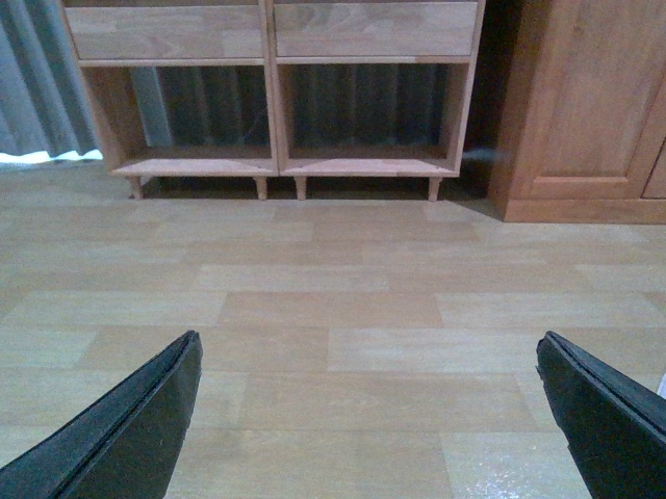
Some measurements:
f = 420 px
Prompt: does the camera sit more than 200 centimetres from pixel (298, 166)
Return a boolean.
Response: False

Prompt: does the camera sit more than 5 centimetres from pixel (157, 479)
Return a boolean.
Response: True

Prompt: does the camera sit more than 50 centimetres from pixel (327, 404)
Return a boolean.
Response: True

